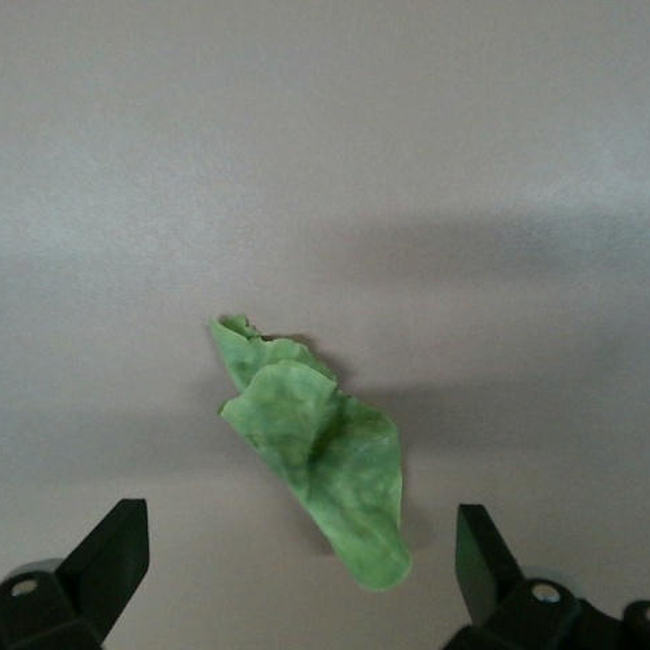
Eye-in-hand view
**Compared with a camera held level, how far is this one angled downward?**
81 degrees

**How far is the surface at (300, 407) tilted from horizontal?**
24 degrees

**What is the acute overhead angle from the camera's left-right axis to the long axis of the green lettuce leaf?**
53 degrees

